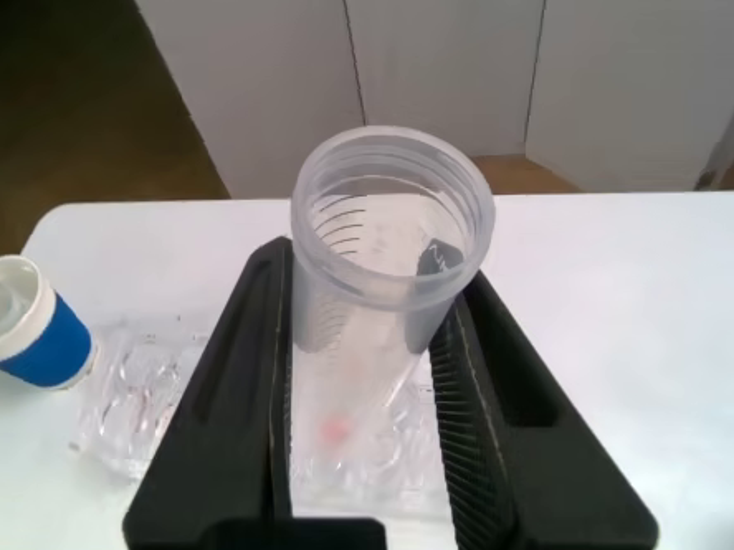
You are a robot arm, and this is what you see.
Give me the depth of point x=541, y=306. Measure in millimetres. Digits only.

389

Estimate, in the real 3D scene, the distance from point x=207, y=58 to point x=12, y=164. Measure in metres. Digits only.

1.263

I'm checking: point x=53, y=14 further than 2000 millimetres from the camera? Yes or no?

yes

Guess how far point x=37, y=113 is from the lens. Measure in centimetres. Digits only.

200.1

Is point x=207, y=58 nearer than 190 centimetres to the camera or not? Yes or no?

yes

